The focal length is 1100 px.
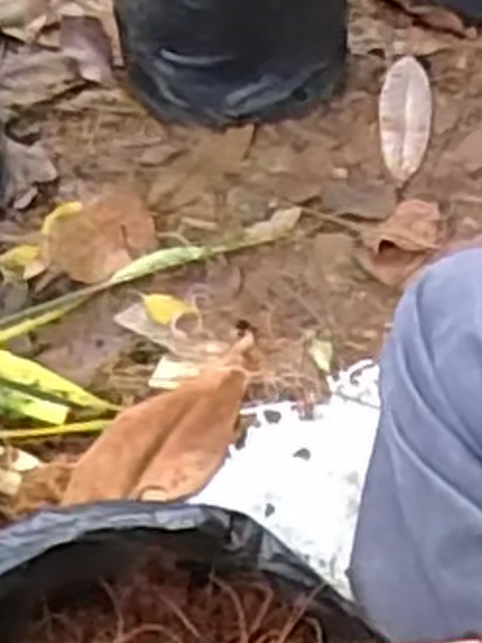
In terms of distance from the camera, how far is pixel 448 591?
51.6 cm

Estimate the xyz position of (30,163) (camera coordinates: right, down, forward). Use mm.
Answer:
(-164, -124, 876)

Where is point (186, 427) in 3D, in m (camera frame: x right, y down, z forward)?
(-0.031, 0.061, 0.673)

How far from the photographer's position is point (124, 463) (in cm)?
65.8

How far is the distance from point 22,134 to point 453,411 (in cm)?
50.9

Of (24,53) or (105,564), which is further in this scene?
(24,53)

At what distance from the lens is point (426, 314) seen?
554mm

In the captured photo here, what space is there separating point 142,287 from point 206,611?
277mm

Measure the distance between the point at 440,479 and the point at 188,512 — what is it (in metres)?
0.117

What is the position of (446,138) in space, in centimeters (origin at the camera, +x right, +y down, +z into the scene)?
(16.6, -14.8, 87.8)

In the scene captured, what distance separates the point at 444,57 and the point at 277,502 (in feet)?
1.590

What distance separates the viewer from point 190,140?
87.9 cm

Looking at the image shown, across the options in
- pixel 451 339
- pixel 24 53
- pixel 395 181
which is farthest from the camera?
pixel 24 53

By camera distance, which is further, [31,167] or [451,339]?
[31,167]

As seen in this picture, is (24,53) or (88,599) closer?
(88,599)

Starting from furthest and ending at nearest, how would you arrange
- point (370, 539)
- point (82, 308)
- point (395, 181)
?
point (395, 181), point (82, 308), point (370, 539)

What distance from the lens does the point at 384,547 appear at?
0.598 meters

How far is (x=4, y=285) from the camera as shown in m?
0.771

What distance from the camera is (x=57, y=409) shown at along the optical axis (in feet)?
2.257

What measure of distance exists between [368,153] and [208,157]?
127mm

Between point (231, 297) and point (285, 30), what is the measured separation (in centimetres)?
20.7

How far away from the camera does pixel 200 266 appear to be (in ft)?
2.565

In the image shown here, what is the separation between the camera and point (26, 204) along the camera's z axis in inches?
32.39
